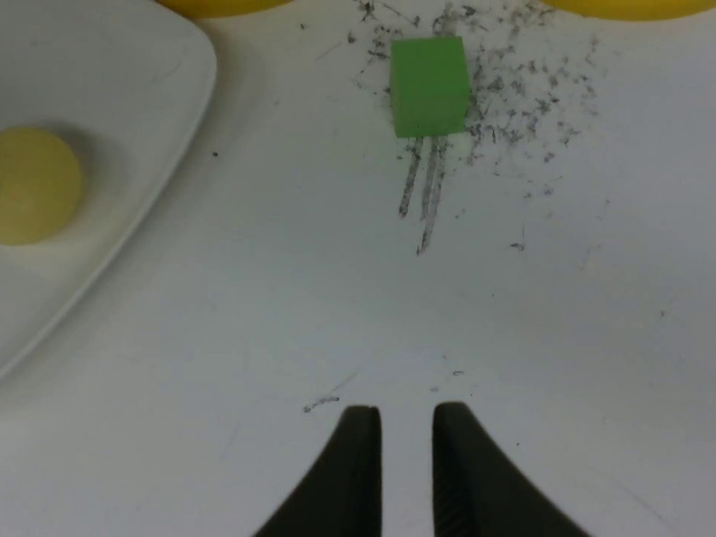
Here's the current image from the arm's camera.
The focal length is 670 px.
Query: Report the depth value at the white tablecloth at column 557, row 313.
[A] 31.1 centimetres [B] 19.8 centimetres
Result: [A] 31.1 centimetres
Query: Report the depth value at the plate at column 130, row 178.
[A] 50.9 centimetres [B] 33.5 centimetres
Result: [B] 33.5 centimetres
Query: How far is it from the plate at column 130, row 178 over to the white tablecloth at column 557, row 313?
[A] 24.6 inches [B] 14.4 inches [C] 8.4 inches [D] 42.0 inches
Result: [C] 8.4 inches
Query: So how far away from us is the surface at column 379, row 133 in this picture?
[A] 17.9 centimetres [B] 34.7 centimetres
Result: [B] 34.7 centimetres
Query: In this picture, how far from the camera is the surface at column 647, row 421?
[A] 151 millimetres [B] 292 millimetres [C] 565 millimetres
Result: [B] 292 millimetres
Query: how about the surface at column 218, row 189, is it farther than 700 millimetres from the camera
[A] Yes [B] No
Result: [B] No
